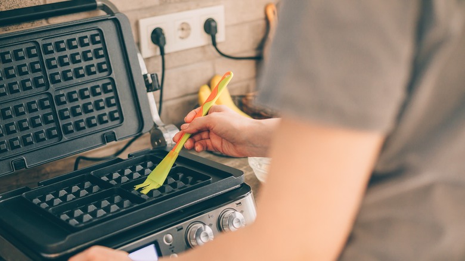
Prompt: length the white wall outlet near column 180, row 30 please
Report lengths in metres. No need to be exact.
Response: ~0.2 m

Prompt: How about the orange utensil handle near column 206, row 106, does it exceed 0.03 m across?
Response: No

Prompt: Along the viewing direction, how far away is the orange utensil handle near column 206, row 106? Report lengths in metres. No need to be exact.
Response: ~1.3 m

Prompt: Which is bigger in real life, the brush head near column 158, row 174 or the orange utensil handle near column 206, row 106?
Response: The orange utensil handle

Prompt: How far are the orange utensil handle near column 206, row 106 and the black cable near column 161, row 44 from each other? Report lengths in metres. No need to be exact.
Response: ~0.3 m

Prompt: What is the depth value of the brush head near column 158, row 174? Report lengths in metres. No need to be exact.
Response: ~1.3 m

